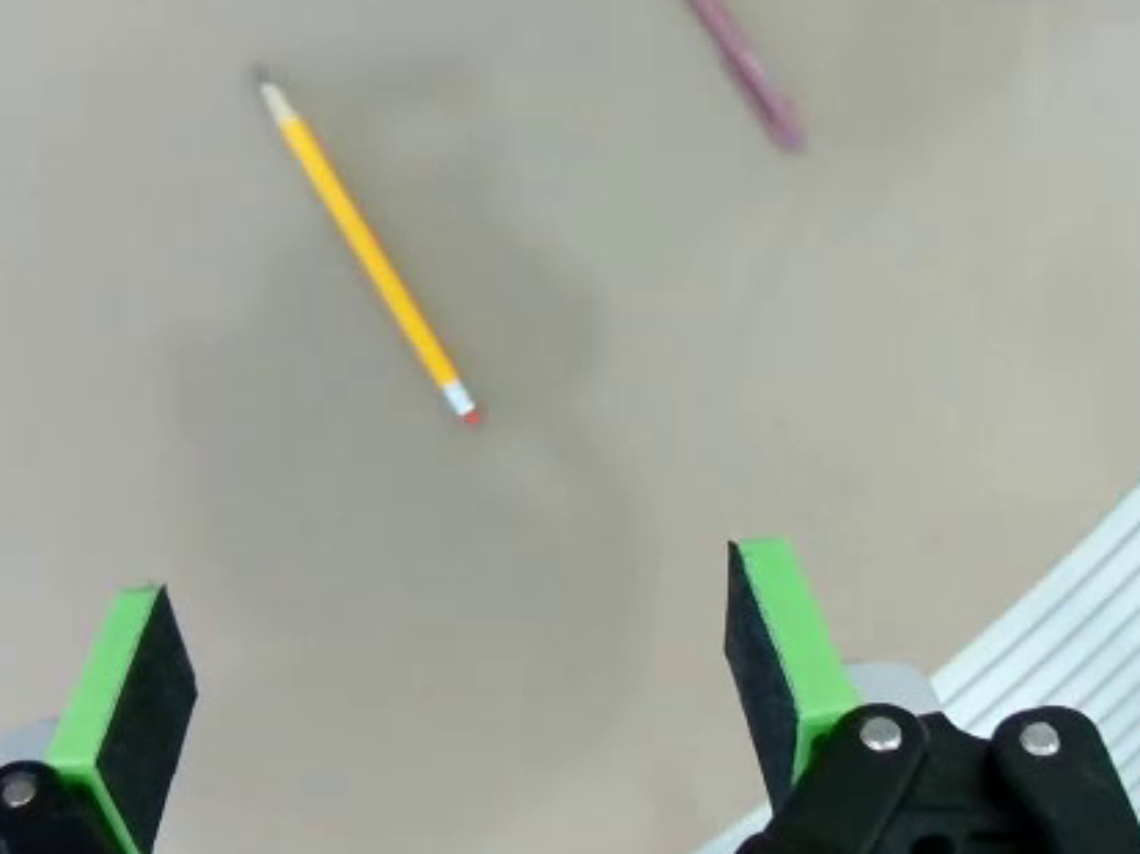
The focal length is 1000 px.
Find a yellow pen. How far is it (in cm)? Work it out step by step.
Location: (366, 251)
Opposite edges: (259, 73), (474, 424)
Apparent size = √((474 − 259)² + (424 − 73)²) = 412 px
Physical size ≈ 16.0 cm
Depth = focal length × physical size ÷ apparent size = 1000 × 16.0 ÷ 412 = 38.8 cm
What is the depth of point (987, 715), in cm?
55.5
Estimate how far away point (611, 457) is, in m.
0.392
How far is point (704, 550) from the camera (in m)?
0.398
